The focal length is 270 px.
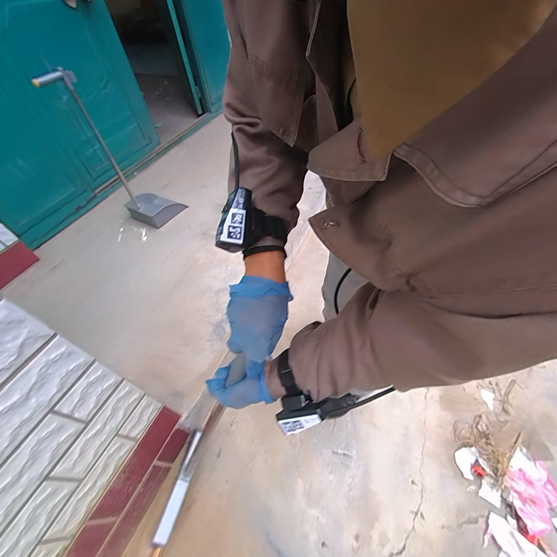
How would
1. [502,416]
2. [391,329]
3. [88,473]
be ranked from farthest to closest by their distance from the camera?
[502,416]
[88,473]
[391,329]

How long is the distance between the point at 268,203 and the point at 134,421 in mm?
698

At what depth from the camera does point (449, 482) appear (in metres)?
0.89

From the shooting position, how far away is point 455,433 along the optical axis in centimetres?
97.2

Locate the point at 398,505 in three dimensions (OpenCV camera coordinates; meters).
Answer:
(0.386, 0.734, 0.861)

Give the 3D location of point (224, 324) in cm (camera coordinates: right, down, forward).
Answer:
(-23.4, 19.9, 114.9)

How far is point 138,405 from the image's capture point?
2.256ft

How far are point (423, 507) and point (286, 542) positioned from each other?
17.64 inches

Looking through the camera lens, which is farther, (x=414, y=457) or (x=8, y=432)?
(x=414, y=457)

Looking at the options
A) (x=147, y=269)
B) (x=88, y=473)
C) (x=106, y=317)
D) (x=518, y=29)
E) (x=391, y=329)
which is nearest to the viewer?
(x=518, y=29)

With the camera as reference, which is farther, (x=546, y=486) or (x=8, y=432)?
(x=546, y=486)

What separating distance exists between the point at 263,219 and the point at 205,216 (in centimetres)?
146.8

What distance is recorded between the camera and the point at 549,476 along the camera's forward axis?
0.89 m

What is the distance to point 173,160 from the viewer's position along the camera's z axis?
2.20 m

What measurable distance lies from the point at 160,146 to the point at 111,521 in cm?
243.5

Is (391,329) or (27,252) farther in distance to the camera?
(27,252)

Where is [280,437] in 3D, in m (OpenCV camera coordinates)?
(0.006, 0.596, 1.000)

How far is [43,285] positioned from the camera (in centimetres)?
141.4

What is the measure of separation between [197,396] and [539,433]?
125.0 centimetres

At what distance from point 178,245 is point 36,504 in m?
1.19

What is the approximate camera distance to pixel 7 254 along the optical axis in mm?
1363

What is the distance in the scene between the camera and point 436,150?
0.14 metres

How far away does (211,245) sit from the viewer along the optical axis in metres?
1.48
